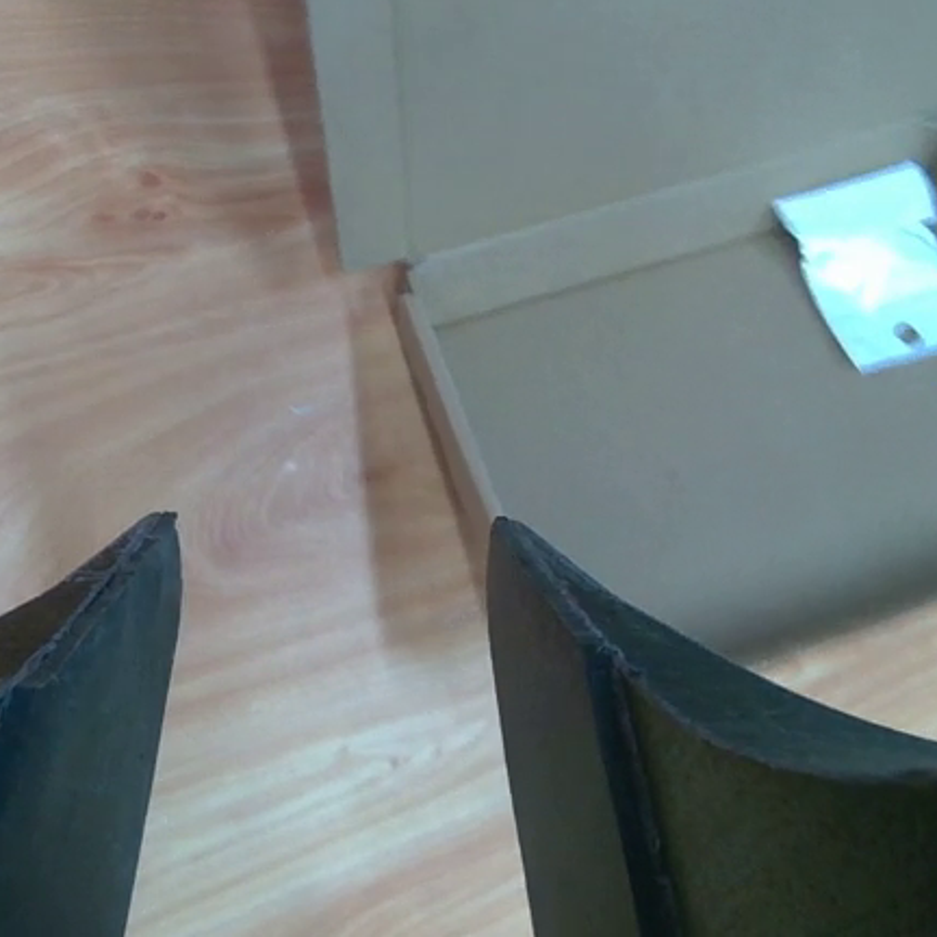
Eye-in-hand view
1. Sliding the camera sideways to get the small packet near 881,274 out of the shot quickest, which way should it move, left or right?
left
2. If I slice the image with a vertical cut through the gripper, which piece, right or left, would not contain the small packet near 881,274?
left
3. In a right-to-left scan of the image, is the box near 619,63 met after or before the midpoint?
before
